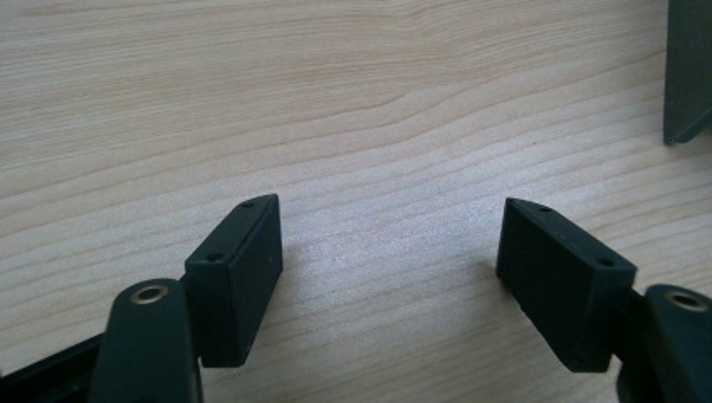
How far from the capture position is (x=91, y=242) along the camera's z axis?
112 mm

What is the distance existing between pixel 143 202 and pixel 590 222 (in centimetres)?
14.6

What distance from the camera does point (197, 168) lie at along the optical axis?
125 millimetres

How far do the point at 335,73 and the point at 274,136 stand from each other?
0.039 metres

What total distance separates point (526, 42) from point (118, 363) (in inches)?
7.07

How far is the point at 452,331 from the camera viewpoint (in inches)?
3.99

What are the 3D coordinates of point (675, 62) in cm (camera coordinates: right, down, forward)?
(13.0, -5.6, 14.7)

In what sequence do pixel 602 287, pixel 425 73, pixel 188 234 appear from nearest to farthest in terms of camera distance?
pixel 602 287
pixel 188 234
pixel 425 73

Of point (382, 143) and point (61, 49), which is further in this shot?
point (61, 49)

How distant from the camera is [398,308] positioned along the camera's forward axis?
10.4 cm

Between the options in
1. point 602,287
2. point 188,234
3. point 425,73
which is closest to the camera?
point 602,287

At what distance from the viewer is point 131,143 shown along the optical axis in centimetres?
13.0

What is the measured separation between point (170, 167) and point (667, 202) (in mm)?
169

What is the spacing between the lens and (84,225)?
0.115 m

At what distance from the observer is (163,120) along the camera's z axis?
136 mm

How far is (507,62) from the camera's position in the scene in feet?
0.503

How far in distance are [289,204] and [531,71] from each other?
0.114 m

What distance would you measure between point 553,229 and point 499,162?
5.9 centimetres

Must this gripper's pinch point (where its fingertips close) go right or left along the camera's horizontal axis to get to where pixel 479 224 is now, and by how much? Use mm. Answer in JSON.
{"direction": "right", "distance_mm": 30}

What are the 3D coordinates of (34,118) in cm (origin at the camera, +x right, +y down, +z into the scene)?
(-12.0, -3.1, 13.5)

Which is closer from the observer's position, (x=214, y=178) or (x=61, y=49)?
(x=214, y=178)

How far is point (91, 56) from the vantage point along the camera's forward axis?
0.152 metres

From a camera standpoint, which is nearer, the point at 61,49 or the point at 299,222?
the point at 299,222

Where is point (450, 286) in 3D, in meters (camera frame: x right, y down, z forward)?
(0.028, 0.025, 0.107)

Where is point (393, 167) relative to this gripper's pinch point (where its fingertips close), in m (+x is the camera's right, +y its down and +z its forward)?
(0.003, -0.020, 0.014)

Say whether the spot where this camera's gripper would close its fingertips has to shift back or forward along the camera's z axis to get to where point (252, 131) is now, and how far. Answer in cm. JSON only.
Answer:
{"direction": "forward", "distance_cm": 2.0}

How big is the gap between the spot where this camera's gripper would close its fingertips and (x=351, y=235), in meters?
0.011
